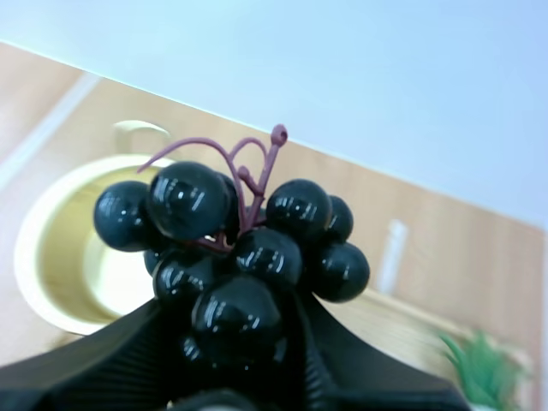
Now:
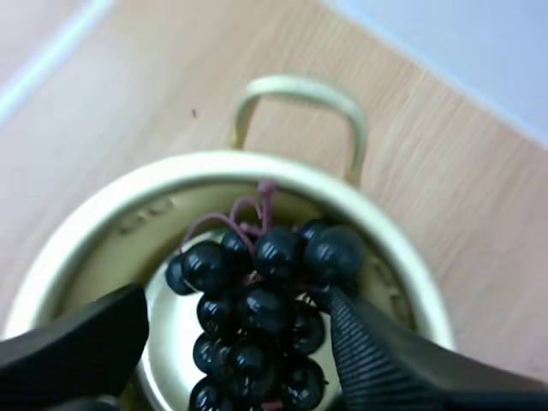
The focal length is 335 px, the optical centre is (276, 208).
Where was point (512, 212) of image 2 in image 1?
[312, 173]
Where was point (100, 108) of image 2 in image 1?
[67, 161]
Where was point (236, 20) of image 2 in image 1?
[146, 104]
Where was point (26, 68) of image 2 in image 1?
[18, 147]
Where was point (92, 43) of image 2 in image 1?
[60, 128]
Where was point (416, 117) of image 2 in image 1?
[254, 136]
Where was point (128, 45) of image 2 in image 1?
[82, 126]
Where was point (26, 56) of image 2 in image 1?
[17, 141]
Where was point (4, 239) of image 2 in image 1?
[10, 242]
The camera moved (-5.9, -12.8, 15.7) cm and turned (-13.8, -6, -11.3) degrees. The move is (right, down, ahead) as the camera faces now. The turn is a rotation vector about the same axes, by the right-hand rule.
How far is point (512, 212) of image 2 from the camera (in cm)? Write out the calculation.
Same point in image 1: (312, 173)
Lens distortion: small
With the camera's turn undone = (312, 173) rotated by (13.8, 6, 11.3) degrees = (366, 99)
Parallax in x = 366 − 512 = -146 px
Pixels from centre = 366 − 276 = 90 px
Depth = (focal length × move right − pixels from centre × move ahead) ÷ parallax = (335 × (-5.9) − 90 × 15.7) ÷ (-146) = (-1976.5 − 1413) ÷ (-146) = -3389.5 ÷ (-146) = 23.2 cm
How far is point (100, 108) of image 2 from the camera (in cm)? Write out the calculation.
Same point in image 1: (67, 161)
Lens distortion: small
With the camera's turn undone = (67, 161) rotated by (13.8, 6, 11.3) degrees = (120, 41)
Parallax in y = 41 − 108 = -67 px
Pixels from centre = 41 − 208 = -167 px
Depth = (focal length × move down − pixels from centre × move ahead) ÷ parallax = (335 × (-12.8) − (-167) × 15.7) ÷ (-67) = (-4288 − (-2621.9)) ÷ (-67) = -1666.1 ÷ (-67) = 24.9 cm
